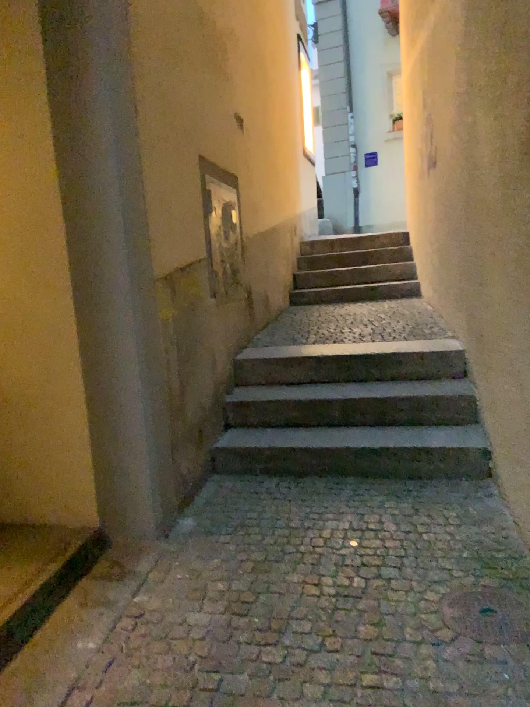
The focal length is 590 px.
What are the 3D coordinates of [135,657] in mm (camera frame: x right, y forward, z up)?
(-375, 1709, -908)

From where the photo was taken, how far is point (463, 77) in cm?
301

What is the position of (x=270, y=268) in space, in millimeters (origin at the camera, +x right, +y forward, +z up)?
(56, 4930, 655)

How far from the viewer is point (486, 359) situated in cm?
290

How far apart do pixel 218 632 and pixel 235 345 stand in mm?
2146

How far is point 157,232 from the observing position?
8.06 ft

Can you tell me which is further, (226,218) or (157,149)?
(226,218)

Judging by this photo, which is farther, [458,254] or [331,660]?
[458,254]

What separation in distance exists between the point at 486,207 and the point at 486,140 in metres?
0.29

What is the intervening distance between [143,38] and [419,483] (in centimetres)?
233

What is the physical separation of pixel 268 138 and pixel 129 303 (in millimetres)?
3080

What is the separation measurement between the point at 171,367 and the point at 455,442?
146 centimetres

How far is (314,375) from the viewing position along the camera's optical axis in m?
3.60

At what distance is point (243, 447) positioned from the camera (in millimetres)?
3188

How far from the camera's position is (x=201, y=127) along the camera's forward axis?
122 inches

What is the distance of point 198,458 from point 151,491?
1.83 feet

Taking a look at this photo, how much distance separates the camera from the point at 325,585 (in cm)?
204

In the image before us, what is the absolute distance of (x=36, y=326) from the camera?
238cm

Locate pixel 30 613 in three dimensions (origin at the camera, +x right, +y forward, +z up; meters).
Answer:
(-0.74, 1.86, -0.85)

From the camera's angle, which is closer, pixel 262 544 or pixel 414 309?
pixel 262 544

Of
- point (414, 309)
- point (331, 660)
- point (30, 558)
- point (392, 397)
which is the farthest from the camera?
point (414, 309)

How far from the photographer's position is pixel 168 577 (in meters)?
2.14

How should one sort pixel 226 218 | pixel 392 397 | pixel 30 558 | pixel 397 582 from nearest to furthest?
1. pixel 397 582
2. pixel 30 558
3. pixel 392 397
4. pixel 226 218
